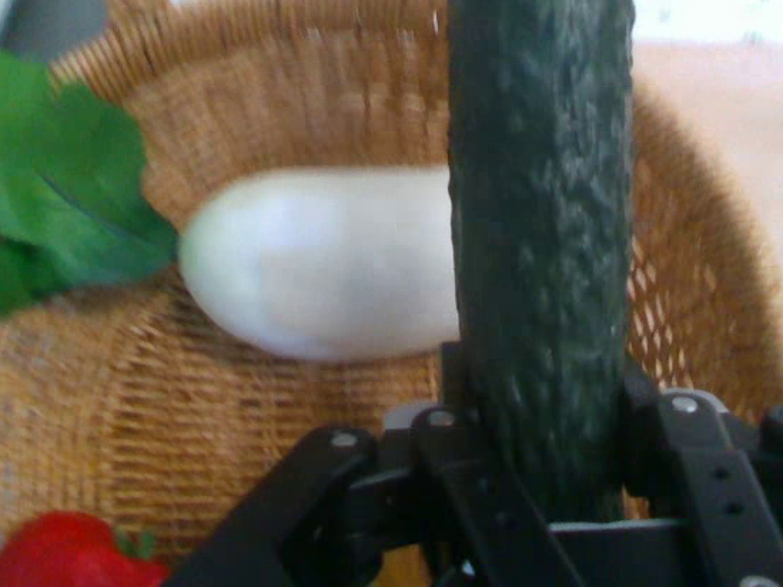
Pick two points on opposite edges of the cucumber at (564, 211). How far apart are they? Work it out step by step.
Actual span ≈ 2.8 cm
Edge pixels: (453, 210), (631, 212)
Span in pixels = √((631 − 453)² + (212 − 210)²) = 178 px
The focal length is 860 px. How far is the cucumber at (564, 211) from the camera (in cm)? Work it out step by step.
Depth = focal length × actual span / span in pixels = 860 × 2.8 / 178 = 13.5 cm
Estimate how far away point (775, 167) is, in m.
0.319
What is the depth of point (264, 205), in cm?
26.4
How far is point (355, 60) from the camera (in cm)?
30.3
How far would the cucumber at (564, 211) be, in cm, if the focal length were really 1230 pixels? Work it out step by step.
Depth = focal length × actual span / span in pixels = 1230 × 2.8 / 178 = 19.3 cm
